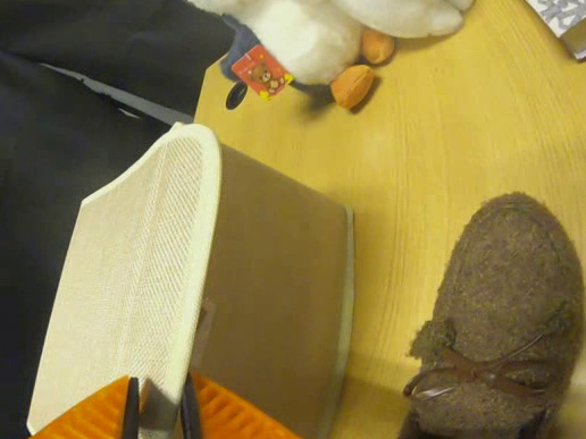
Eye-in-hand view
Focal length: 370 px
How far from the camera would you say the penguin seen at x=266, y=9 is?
27.7 centimeters.
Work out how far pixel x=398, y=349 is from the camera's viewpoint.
25.2 centimeters.
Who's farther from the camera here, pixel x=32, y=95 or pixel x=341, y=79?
Pixel x=32, y=95.
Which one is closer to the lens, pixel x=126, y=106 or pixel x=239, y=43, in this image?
Pixel x=239, y=43.
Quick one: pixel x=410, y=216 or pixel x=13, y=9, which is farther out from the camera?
Pixel x=13, y=9.
